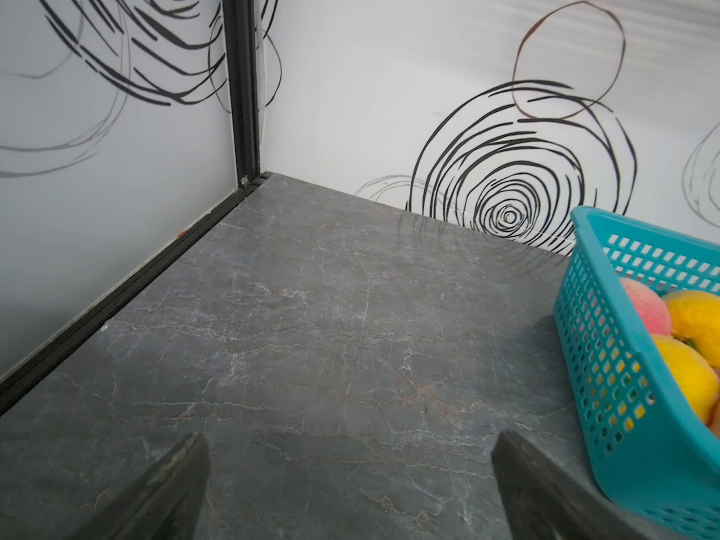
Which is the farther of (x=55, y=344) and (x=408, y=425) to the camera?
(x=55, y=344)

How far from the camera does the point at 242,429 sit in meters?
0.202

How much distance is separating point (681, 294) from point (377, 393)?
0.299 m

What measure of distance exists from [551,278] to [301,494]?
383 millimetres

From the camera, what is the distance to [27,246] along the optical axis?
0.232m

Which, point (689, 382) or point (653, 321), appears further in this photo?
point (653, 321)

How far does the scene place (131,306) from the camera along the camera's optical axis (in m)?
0.253

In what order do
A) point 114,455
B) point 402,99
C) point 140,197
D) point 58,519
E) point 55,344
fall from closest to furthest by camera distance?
point 58,519, point 114,455, point 55,344, point 140,197, point 402,99

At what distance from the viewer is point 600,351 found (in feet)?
0.757

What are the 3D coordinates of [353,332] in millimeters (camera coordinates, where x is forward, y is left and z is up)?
(280, 7, -55)

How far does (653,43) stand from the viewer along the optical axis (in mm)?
361

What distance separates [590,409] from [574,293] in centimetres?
10.2

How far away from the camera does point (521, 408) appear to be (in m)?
0.254

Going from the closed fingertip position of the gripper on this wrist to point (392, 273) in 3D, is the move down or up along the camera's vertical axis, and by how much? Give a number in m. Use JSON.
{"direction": "up", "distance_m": 0.047}

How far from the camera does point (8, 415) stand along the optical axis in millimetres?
180

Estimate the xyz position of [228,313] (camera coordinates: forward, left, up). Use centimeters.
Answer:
(26.9, 11.9, -3.7)

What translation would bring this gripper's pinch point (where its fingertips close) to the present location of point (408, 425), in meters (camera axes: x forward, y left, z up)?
(0.131, -0.039, -0.058)

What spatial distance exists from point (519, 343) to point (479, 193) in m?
0.254

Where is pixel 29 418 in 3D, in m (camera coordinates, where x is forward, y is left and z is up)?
(0.181, 0.208, -0.087)

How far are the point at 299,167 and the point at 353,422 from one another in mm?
413

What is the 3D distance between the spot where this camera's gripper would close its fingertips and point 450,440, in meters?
0.161

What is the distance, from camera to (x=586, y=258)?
0.247 meters

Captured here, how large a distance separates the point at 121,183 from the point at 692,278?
1.916 feet

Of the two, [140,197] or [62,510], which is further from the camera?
[140,197]

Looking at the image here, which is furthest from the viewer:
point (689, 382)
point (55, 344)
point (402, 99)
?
point (402, 99)

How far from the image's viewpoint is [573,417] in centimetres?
25.6

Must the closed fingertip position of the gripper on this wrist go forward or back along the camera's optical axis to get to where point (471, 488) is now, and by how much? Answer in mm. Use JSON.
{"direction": "forward", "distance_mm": 109}
